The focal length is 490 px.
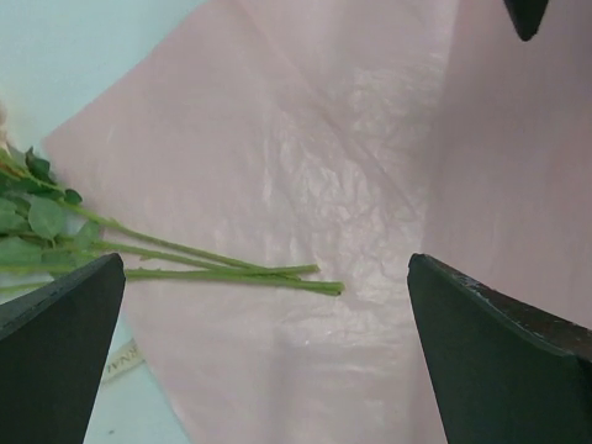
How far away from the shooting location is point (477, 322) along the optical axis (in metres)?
0.103

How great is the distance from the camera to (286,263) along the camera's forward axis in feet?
1.410

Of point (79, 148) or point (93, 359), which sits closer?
point (93, 359)

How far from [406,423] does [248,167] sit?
25.5 cm

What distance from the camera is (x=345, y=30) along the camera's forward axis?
46.2 cm

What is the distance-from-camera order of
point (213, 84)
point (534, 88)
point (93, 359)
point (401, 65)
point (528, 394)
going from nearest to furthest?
point (528, 394) < point (93, 359) < point (534, 88) < point (401, 65) < point (213, 84)

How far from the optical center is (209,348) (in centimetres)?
42.5

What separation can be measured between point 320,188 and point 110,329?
316 millimetres

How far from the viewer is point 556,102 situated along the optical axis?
40.9cm

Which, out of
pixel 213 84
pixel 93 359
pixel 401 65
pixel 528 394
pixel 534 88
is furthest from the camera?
pixel 213 84

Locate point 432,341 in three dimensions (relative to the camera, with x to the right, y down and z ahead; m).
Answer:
(0.036, 0.032, 0.131)

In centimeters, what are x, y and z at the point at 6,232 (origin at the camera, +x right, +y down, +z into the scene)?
(-27.7, 1.0, 44.6)

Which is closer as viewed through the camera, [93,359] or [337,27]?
[93,359]

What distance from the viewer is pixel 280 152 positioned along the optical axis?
17.74 inches

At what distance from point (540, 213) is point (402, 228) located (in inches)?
4.27

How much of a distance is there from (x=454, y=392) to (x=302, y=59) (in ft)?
1.316

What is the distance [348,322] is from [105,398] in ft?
0.764

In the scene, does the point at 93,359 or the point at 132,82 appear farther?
the point at 132,82

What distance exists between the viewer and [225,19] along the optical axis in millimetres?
490

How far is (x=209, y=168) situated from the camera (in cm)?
46.0

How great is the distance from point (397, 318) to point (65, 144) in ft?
1.238

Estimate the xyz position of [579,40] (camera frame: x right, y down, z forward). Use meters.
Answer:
(0.239, -0.154, 0.415)

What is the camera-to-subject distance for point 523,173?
1.330 feet
